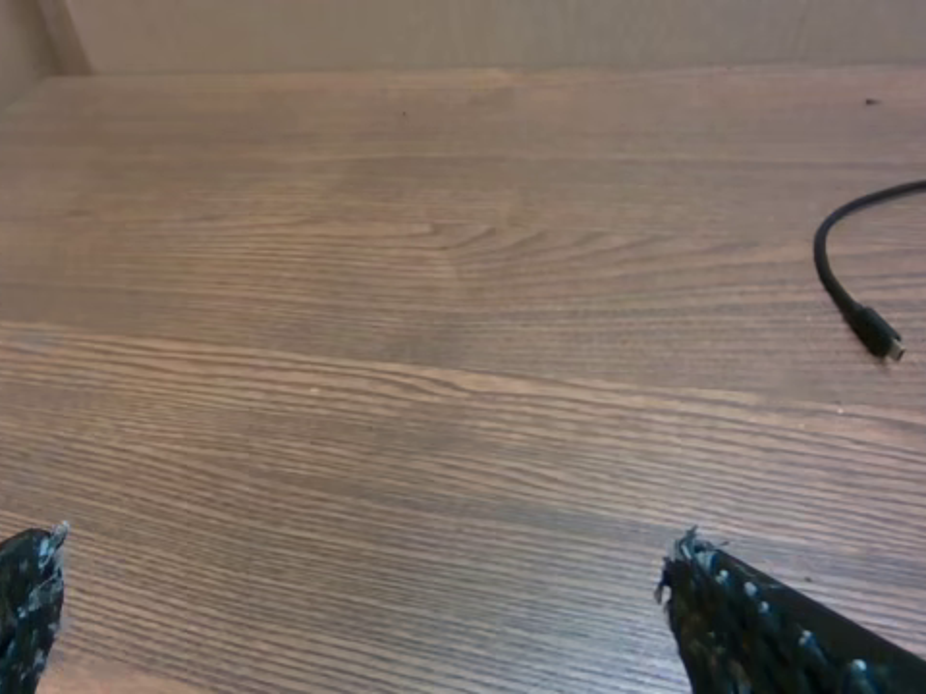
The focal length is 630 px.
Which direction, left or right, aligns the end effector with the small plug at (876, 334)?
right
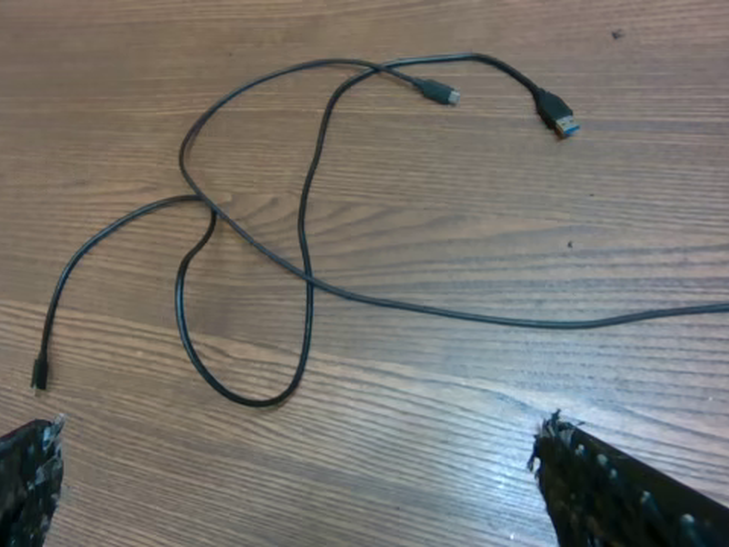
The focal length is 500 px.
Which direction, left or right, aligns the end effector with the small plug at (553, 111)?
right
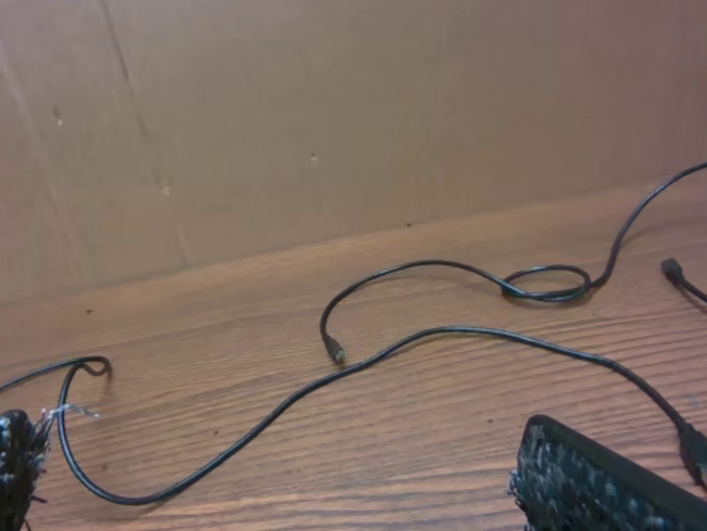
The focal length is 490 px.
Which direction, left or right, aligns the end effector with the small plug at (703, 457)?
right
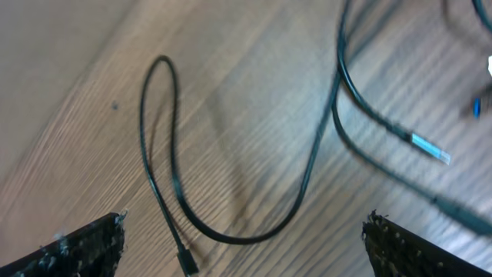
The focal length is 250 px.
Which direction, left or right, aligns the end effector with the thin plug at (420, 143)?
right
